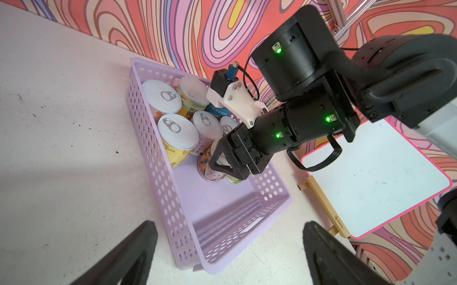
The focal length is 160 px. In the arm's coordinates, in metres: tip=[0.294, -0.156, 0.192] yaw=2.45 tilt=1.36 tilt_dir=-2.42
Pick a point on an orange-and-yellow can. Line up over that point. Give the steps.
Orange-and-yellow can: pixel (210, 173)
Going straight down, the gripper lands at: (140, 280)
Offset right in the picture: about 0.061 m
Offset up in the picture: about 0.155 m
Picture right, in the arm's axes = (cos(yaw), sin(yaw)) = (cos(2.45), sin(2.45)) = (-0.770, 0.638)
Picture up, in the arm's axes = (-sin(yaw), cos(yaw)) = (-0.638, -0.770)
Move = offset right * picture right + offset up * picture up = 0.061 * (-0.770, 0.638) + 0.155 * (-0.638, -0.770) = (-0.146, -0.080) m
Target = tip + move = (0.294, -0.156) + (-0.146, -0.080) = (0.148, -0.236) m
Distance to move = sqrt((-0.146)^2 + (-0.080)^2) = 0.166 m
Lined up before the move (within 0.02 m)? 0.166 >= 0.02, so no
